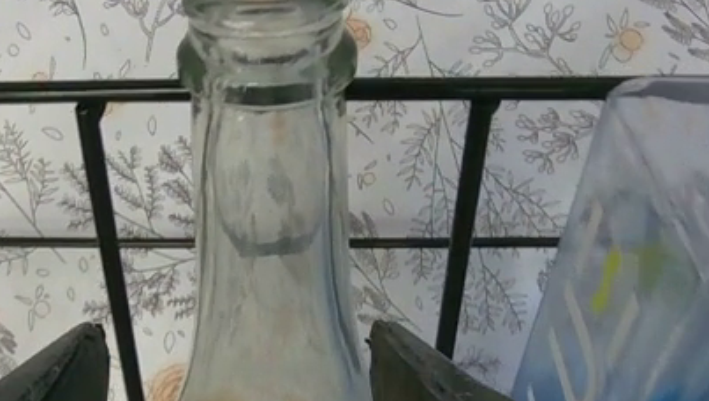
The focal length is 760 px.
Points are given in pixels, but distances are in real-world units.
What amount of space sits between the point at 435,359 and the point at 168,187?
270mm

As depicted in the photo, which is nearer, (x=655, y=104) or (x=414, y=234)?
(x=655, y=104)

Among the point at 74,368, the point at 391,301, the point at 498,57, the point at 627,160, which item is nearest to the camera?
the point at 74,368

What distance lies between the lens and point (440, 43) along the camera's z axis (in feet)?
1.27

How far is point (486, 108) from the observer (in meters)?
0.17

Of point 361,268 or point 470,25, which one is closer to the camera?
point 361,268

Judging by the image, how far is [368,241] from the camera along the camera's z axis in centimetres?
36.5

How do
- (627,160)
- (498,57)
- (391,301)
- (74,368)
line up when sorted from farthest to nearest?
(498,57) > (391,301) > (627,160) > (74,368)

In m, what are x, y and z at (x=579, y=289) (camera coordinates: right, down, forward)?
(0.047, 0.019, 0.168)

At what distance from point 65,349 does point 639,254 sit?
0.10m

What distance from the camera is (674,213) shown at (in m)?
0.13

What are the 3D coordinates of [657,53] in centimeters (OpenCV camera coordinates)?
(14.2, -7.0, 39.2)

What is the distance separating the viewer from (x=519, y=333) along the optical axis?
36.1 centimetres

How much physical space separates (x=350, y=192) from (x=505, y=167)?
0.242 ft

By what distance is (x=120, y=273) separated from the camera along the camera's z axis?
0.604 ft

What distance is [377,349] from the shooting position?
13.9cm

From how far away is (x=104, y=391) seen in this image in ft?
0.45

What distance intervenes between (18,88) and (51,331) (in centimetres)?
22.1

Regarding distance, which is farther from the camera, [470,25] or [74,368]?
[470,25]

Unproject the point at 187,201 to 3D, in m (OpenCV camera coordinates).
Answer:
(-0.082, 0.000, 0.365)

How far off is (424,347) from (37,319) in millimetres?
279

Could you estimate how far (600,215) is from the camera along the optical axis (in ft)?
0.52

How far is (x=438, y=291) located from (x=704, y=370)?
0.750 ft
